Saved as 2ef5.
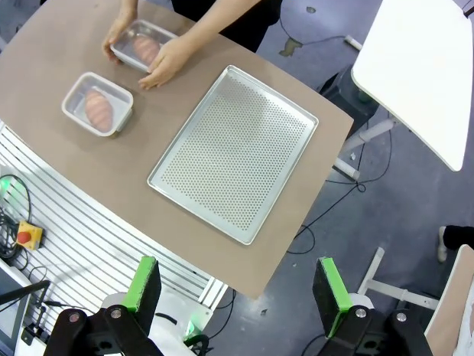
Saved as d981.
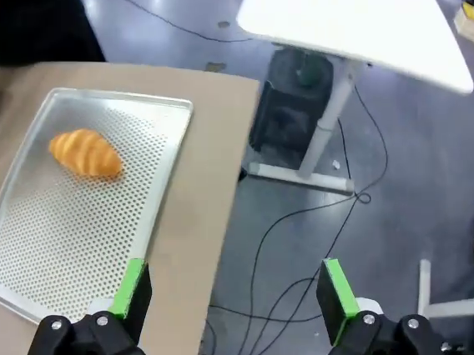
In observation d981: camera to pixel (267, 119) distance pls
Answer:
128.2cm
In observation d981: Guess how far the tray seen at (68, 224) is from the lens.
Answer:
40.7cm
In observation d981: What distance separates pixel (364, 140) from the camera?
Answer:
152.2cm
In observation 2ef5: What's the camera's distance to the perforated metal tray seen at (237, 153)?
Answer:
72.4cm
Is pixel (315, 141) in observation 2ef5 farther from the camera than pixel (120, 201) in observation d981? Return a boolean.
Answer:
True
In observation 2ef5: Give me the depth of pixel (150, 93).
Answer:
71.9cm
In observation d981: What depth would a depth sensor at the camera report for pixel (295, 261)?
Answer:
126.6cm
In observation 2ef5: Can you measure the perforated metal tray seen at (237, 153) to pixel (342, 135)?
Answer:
32.3cm
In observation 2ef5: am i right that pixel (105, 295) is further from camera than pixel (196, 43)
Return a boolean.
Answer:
True
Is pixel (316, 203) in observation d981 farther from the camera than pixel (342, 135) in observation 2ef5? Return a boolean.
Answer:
True
